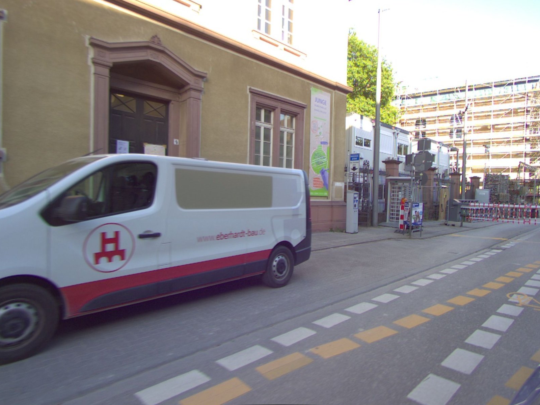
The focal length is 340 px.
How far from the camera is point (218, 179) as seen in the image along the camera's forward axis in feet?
15.0

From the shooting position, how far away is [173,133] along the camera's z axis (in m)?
9.73

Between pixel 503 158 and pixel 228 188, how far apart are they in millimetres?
56834

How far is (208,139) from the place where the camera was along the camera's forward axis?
9.77 metres

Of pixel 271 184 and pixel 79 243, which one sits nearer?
pixel 79 243

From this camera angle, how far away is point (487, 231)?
600 inches

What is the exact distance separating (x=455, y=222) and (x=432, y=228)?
3.52 metres

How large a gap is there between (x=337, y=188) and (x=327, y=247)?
467 centimetres

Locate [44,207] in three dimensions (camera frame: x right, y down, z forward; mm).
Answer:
(-2087, 40, 3173)

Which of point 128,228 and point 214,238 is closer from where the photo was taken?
point 128,228

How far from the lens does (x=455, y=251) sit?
9257 millimetres

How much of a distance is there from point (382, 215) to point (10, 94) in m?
15.4

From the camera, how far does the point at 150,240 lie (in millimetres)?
3866

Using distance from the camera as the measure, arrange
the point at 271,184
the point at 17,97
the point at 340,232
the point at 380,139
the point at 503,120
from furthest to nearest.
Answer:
the point at 503,120 → the point at 380,139 → the point at 340,232 → the point at 17,97 → the point at 271,184

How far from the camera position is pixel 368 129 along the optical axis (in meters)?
18.5

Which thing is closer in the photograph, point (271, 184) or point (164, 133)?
point (271, 184)

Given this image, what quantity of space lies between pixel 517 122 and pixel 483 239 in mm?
47277

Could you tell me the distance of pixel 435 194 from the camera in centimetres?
2264

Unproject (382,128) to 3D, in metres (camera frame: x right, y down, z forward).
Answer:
(6.60, -4.17, 19.46)

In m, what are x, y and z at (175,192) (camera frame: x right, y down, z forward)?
(-1.14, -0.12, 4.11)

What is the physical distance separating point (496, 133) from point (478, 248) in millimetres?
49555

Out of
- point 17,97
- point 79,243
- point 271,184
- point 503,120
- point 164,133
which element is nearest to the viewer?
point 79,243

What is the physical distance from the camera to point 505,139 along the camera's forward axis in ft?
160
